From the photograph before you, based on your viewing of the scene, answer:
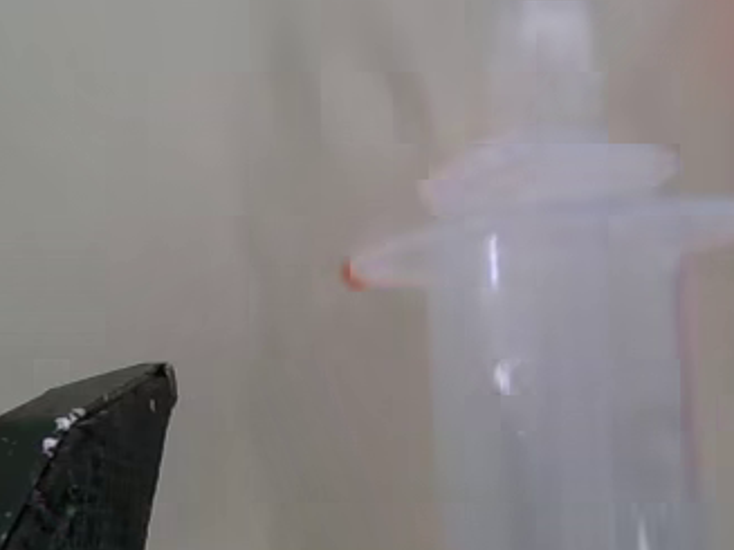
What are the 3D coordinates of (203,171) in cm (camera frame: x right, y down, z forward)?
(-2.6, -1.6, 14.5)

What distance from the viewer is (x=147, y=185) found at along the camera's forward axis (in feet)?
0.463

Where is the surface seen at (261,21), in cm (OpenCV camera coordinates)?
(-1.8, -4.4, 15.7)

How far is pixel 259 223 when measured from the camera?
14.6 centimetres

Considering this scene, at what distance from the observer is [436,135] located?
16.2cm

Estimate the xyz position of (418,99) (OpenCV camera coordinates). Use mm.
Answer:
(9, -32, 163)

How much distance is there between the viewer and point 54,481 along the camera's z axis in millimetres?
69

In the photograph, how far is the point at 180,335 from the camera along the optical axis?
0.135m

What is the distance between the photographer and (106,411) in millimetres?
80

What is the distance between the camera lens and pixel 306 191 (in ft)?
0.495

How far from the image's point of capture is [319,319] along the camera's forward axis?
0.475 feet

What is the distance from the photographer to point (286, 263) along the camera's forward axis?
146 mm

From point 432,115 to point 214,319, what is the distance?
56mm
